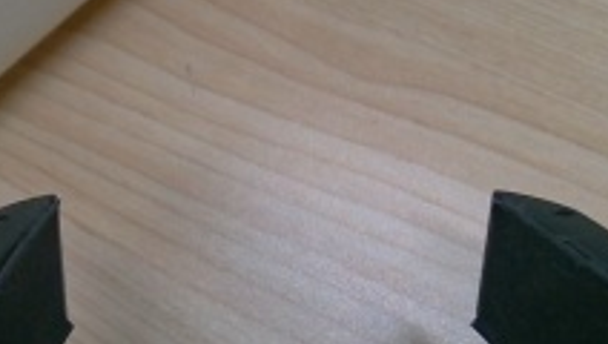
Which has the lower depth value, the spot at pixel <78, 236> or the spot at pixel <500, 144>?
the spot at pixel <78, 236>
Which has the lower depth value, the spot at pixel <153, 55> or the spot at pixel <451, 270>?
the spot at pixel <451, 270>
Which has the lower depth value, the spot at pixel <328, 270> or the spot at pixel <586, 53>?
the spot at pixel <328, 270>
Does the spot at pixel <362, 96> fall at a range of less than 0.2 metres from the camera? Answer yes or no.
yes
